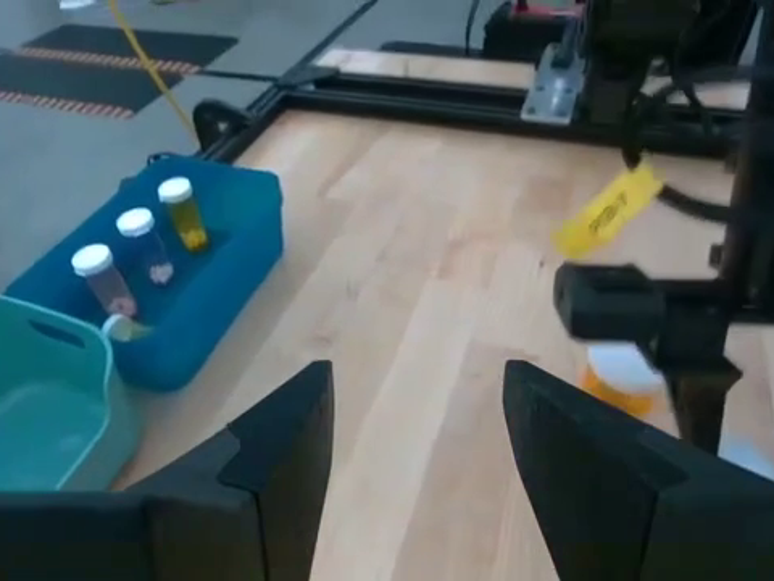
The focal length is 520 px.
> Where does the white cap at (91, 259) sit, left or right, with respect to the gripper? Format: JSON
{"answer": "left"}
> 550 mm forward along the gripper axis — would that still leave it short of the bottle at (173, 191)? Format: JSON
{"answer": false}
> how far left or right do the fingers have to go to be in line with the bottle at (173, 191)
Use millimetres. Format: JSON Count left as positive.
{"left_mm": 171}
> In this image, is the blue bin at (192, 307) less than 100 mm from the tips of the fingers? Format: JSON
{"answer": false}
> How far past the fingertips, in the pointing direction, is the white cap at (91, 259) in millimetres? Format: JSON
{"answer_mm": 254}
